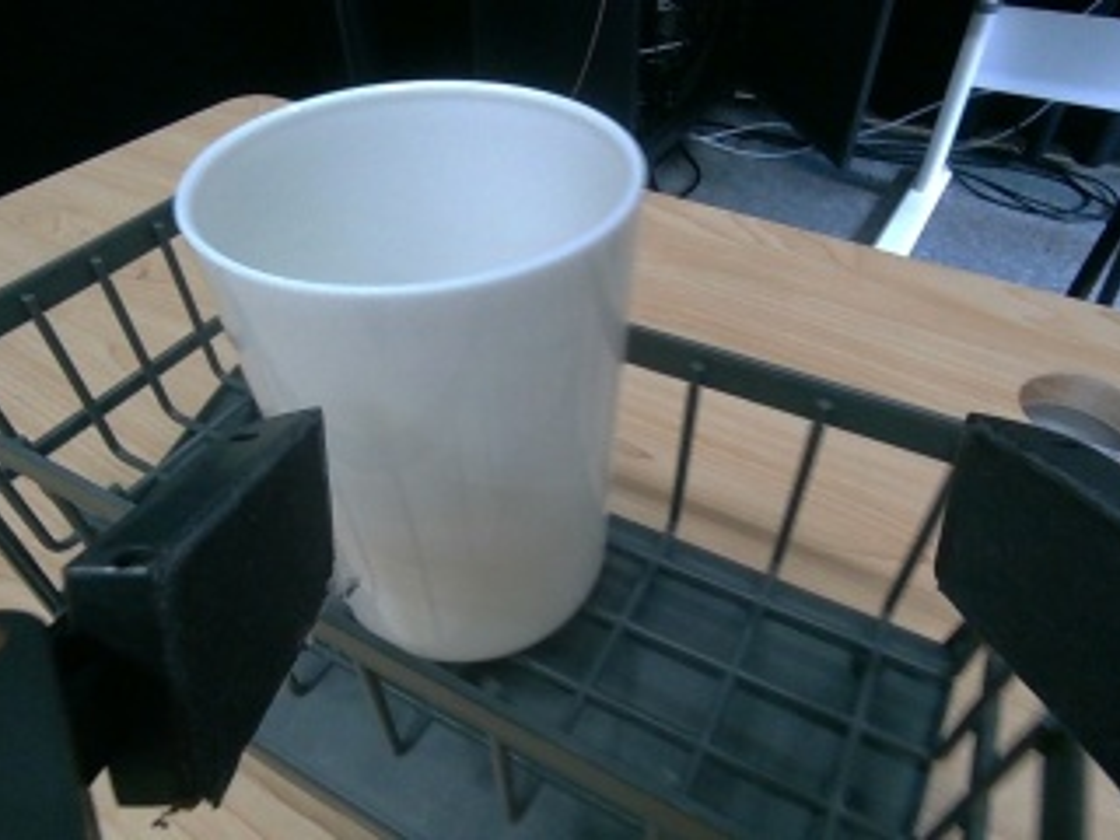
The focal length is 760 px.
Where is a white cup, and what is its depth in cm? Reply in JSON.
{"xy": [407, 215], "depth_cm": 15.7}
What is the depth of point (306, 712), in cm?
19.2
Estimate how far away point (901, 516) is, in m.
0.260
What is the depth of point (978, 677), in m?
0.215
